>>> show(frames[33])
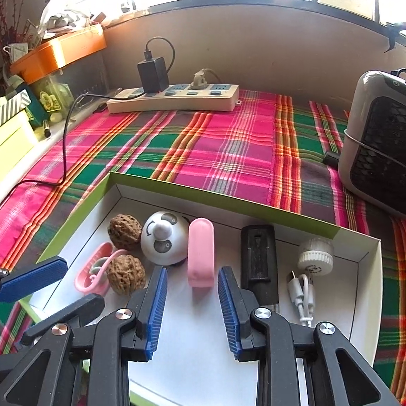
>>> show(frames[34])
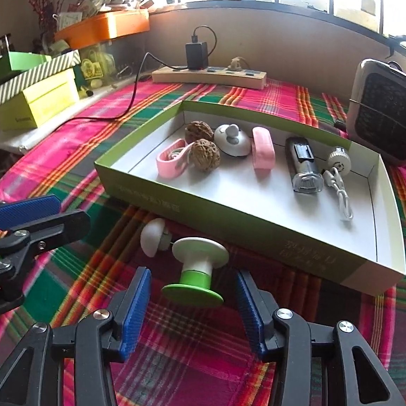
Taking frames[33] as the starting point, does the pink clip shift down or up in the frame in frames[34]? up
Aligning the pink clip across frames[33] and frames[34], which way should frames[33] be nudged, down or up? up
